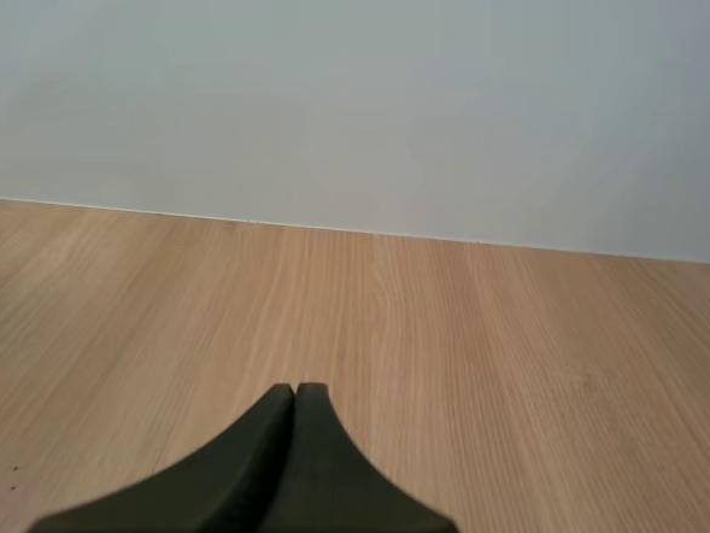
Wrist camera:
Input: Report the point-to-point distance between the surface at (30, 215) and the surface at (415, 356). In cm, please.
Output: 36
Input: Depth to the surface at (30, 215), please. In cm, please.
Output: 41
Input: I'm trying to figure out if the surface at (353, 298) or the surface at (259, 393) is closer to the camera. Which?
Output: surface at (259, 393)
Input: How far away from the viewer does the surface at (293, 193) sit (cm)?
Output: 42
Input: Estimate how far from the lens the surface at (415, 356) is. In cm, please.
Output: 31
Input: Give me the range from the camera to the surface at (423, 290). In cm, please.
Output: 37
